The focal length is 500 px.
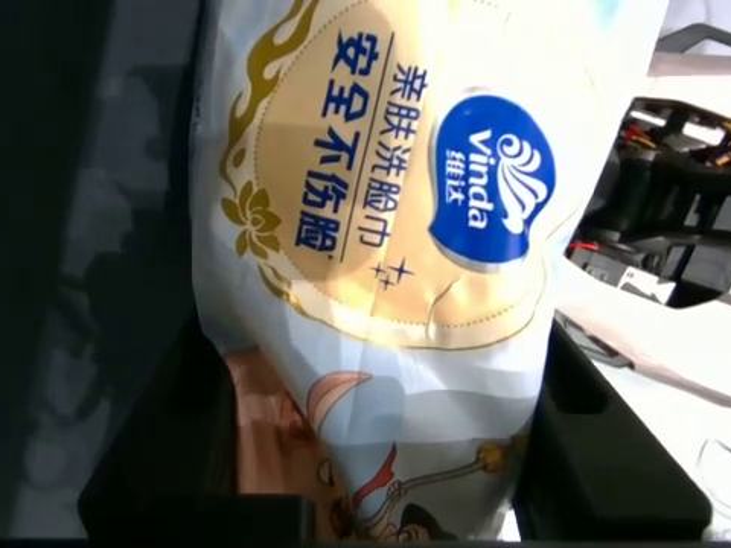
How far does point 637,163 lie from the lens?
2.755 feet

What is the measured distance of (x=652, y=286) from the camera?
0.845m

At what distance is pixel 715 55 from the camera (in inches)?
34.40

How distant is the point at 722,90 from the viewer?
0.848 metres

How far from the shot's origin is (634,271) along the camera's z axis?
33.16 inches

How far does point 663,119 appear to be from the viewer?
865mm

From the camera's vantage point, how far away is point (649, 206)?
82.6 cm

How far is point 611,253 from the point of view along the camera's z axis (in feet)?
2.801

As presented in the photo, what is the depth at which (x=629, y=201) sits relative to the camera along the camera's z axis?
0.840 metres
